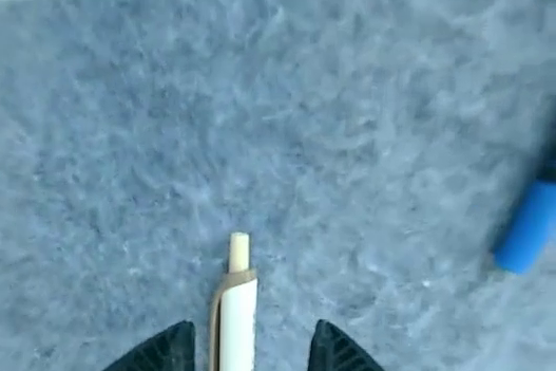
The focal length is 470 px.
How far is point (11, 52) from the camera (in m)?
0.13
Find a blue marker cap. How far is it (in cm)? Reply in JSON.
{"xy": [526, 227], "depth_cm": 12.7}
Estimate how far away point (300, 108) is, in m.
0.13
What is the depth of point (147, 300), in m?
0.15
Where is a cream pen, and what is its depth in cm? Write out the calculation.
Location: (237, 342)
Edges: (209, 366), (253, 367)
Apparent size = √((253 − 209)² + (367 − 366)²) = 44 px
Actual size ≈ 1.3 cm
Depth = focal length × actual size / apparent size = 470 × 1.3 / 44 = 13.9 cm
